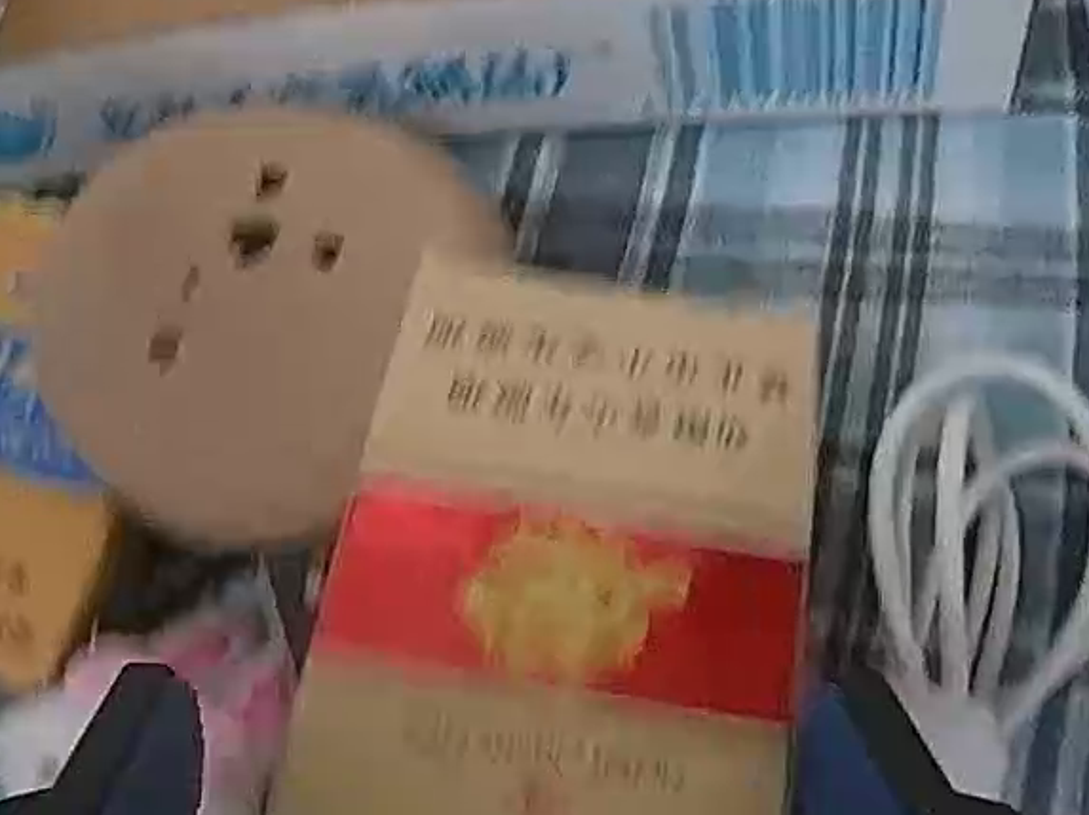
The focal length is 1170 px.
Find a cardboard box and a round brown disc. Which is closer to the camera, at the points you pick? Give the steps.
Cardboard box: pixel (552, 673), depth ~ 11.6 cm
Round brown disc: pixel (225, 287), depth ~ 18.4 cm
Depths: 11.6 < 18.4
Closer to the camera: cardboard box
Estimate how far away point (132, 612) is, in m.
0.185
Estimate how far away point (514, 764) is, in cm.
11.1
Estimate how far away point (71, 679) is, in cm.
16.2
